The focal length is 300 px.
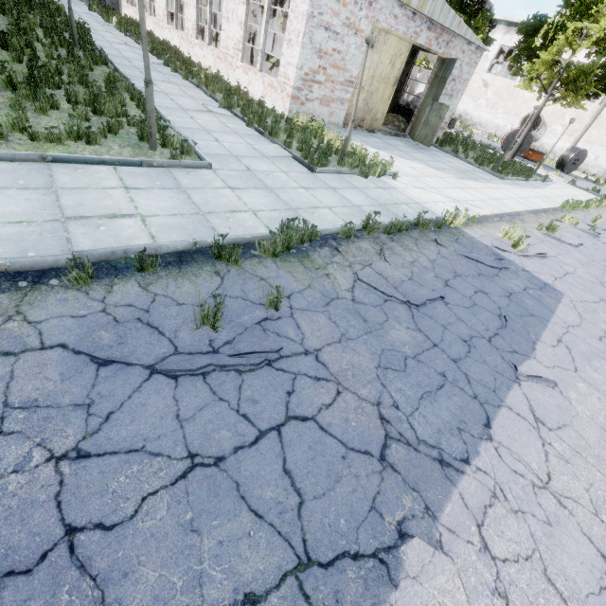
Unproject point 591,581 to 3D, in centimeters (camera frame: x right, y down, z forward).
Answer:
(243, 235, 255)

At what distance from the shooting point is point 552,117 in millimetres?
31578

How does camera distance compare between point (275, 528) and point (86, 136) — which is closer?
point (275, 528)

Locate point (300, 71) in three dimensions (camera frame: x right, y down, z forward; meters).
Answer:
(-0.10, -9.62, 12.59)

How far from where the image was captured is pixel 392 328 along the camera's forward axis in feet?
14.4

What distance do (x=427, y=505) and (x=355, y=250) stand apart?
4198 mm

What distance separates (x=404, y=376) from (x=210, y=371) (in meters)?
2.31

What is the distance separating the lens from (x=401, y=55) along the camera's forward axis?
48.2 ft

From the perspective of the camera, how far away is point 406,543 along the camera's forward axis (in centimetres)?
239

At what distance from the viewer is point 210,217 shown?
5.41m

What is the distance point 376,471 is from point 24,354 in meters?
3.38

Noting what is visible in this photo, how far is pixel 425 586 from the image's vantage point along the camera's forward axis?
221cm

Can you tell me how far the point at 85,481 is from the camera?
7.17 ft

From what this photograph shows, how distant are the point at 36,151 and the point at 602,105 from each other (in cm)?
3877

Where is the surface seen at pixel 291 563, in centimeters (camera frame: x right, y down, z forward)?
(-8, 184, 214)

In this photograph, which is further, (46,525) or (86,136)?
(86,136)

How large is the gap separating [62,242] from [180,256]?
1430mm

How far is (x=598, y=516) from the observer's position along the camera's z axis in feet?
9.91

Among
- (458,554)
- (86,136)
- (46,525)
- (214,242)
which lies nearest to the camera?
(46,525)

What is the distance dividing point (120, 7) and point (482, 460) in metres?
45.0

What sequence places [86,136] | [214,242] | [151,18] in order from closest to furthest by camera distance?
[214,242] → [86,136] → [151,18]

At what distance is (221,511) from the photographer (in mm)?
2258

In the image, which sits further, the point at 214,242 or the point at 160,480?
the point at 214,242
